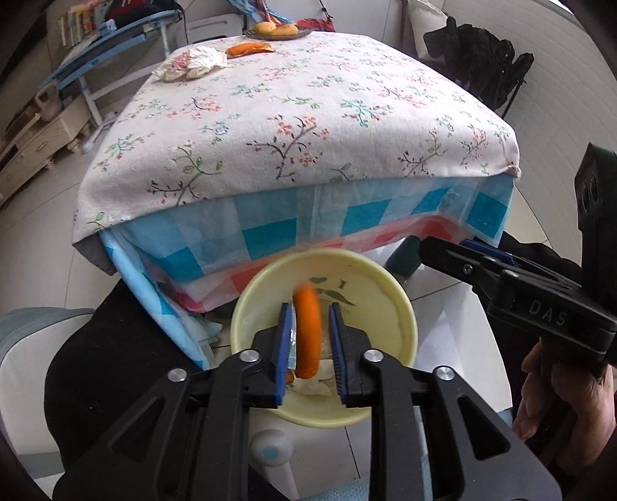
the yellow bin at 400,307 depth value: 28.0 cm
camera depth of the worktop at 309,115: 15.4 cm
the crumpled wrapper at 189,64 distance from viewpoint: 19.3 cm
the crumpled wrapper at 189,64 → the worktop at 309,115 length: 19.4 cm
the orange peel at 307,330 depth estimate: 11.1 cm
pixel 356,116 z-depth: 15.9 cm
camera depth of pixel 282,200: 20.2 cm
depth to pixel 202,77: 21.3 cm
